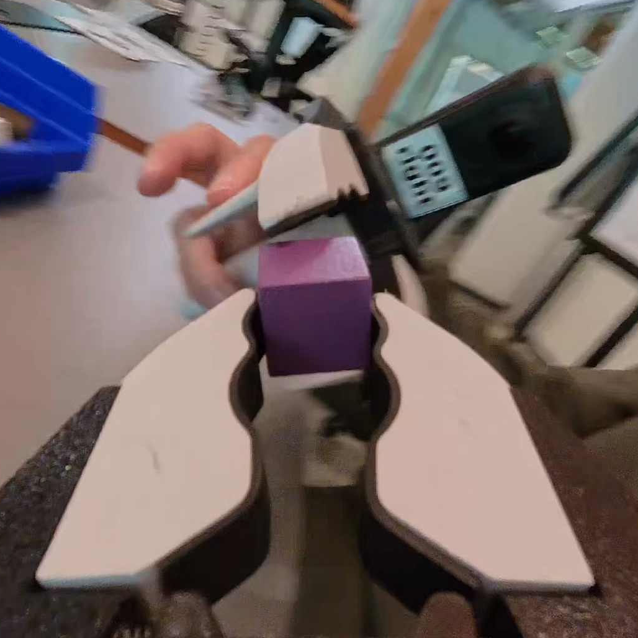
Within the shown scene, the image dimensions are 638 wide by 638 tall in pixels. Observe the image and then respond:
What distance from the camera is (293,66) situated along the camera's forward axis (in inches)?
124.26

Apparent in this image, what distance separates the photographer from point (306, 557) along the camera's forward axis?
0.892ft

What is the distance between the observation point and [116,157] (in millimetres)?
638

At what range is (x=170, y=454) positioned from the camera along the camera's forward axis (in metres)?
0.078

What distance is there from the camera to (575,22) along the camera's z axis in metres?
4.554

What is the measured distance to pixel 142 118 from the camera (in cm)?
82.2

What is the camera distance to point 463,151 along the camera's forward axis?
23.8 centimetres

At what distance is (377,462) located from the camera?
3.03 inches
